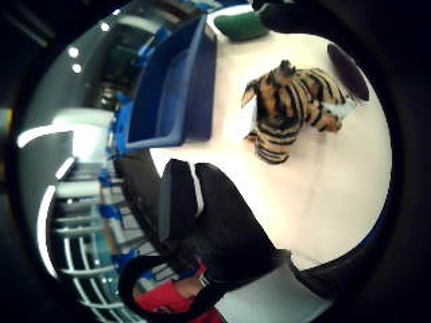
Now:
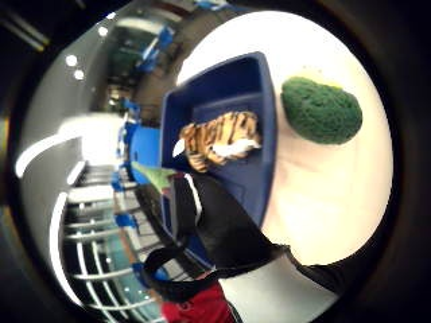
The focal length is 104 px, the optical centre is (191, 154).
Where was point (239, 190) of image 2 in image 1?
hidden
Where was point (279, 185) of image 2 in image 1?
[229, 65]
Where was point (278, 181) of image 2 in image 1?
[227, 64]
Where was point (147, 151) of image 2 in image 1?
hidden
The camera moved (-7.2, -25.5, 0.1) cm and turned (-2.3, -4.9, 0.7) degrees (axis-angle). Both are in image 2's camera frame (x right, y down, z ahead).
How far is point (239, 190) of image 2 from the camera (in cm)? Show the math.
Same point in image 1: hidden, so can't triangulate
Depth by eye ≈ 21.4 cm
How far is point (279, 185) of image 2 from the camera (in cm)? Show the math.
Same point in image 1: (229, 65)
Lens distortion: too large to triangulate
Depth by eye ≈ 15.4 cm
